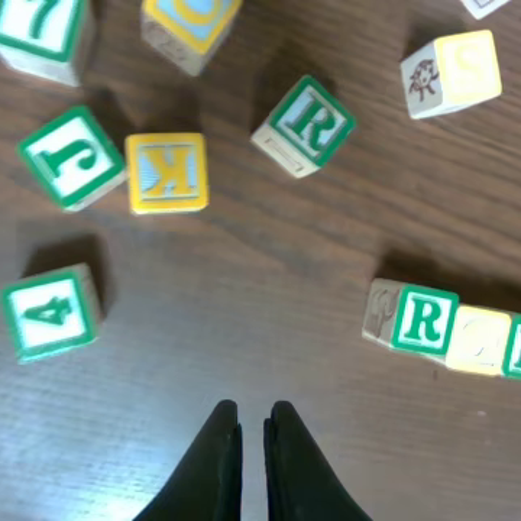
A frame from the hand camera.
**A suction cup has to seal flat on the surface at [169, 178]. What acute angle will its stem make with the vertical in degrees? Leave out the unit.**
1

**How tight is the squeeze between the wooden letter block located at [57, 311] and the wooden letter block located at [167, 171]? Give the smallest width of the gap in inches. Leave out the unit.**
1.2

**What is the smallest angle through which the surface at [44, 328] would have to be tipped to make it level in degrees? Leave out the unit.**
1

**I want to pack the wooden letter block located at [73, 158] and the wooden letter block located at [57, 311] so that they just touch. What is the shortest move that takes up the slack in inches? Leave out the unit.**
0.8

